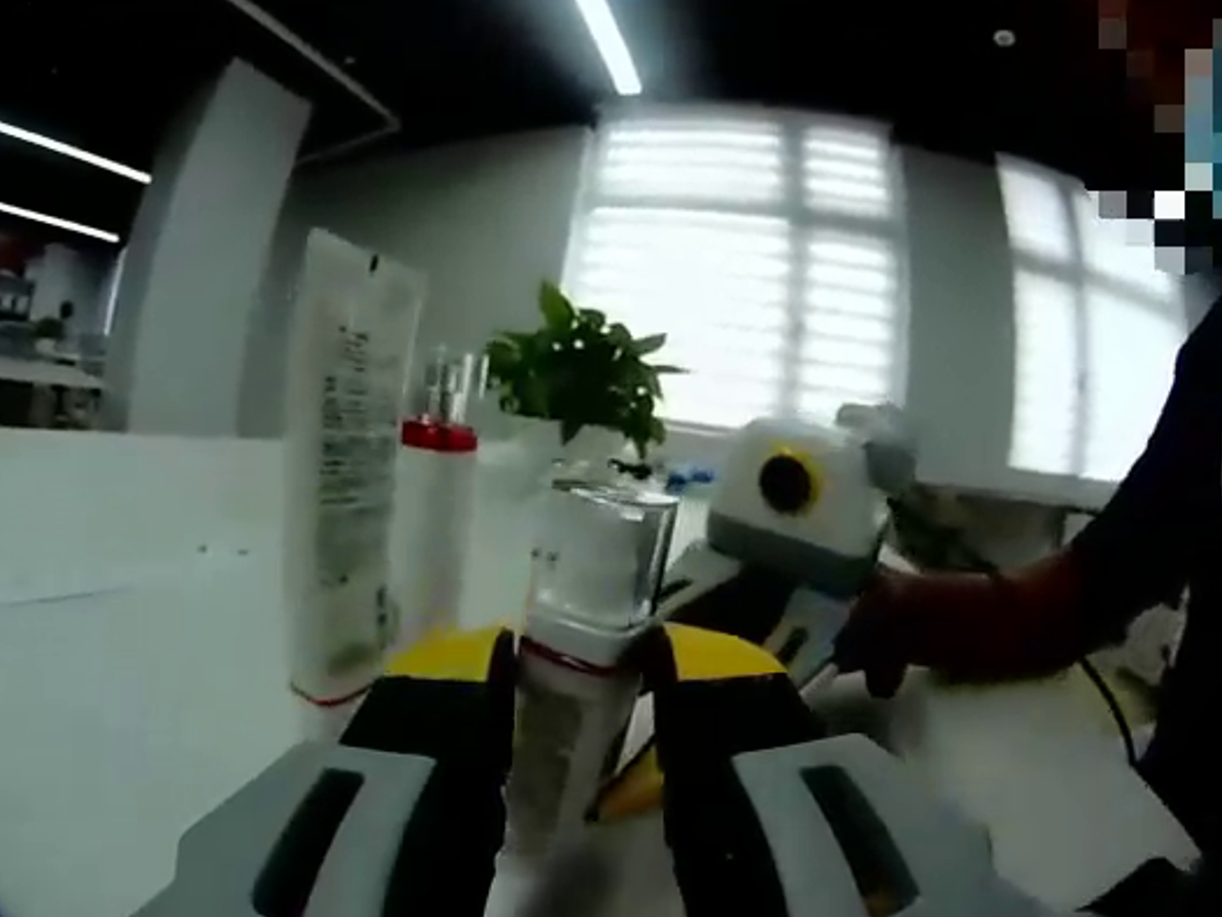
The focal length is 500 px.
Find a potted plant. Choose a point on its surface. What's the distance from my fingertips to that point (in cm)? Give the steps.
Where the fingertips would meet: pixel (566, 595), depth ≈ 12.4 cm
Potted plant: pixel (580, 375), depth ≈ 83.8 cm
Ahead = object depth − fingertip depth = 83.8 − 12.4 = 71.4 cm
Right of the fingertips ≈ 1.1 cm
Down from the fingertips ≈ -9.9 cm
Total distance = √(ahead² + right² + down²) = √(71.4² + 1.1² + (-9.9)²) = 72.1 cm
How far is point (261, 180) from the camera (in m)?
2.128
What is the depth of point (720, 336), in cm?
228.1
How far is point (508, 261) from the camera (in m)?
2.599
